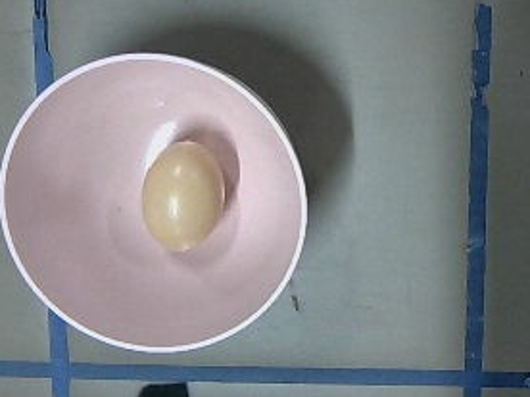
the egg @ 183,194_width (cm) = 4.2
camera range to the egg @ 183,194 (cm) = 45.8
